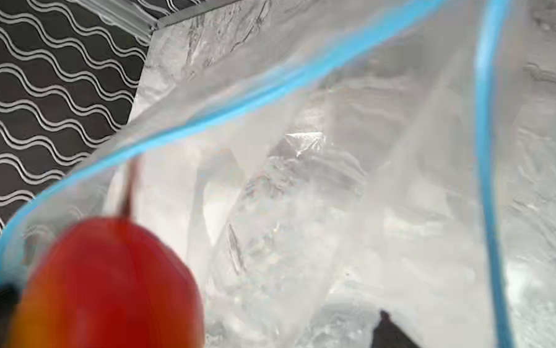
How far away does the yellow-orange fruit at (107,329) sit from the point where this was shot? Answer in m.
0.083 m
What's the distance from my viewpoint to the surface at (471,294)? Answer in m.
0.308 m
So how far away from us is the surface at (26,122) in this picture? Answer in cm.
58.0 cm
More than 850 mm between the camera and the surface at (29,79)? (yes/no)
no
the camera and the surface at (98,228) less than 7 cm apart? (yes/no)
no
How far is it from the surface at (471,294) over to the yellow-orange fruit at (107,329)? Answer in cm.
27.3 cm
